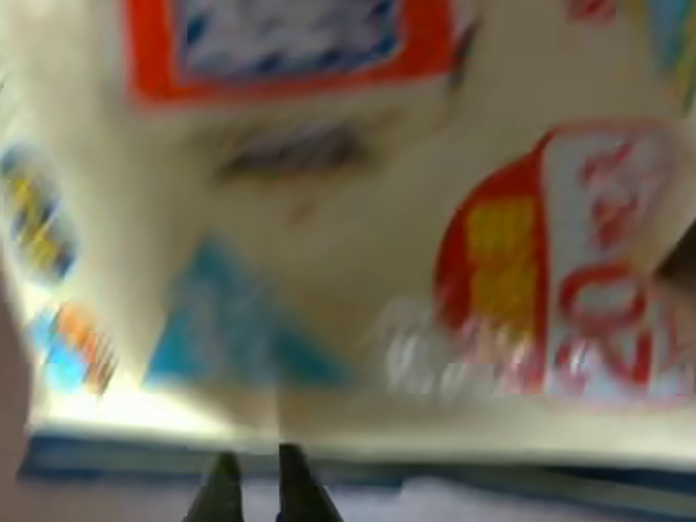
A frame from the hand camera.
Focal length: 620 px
true distance the spot at pixel (x=283, y=43) to the spot at pixel (x=681, y=371): 7.5 cm
the spot at pixel (x=226, y=280) distance from lens: 9.6 cm
the spot at pixel (x=283, y=43) distance from lens: 8.8 cm
the spot at pixel (x=389, y=79) z distance from camera: 9.1 cm
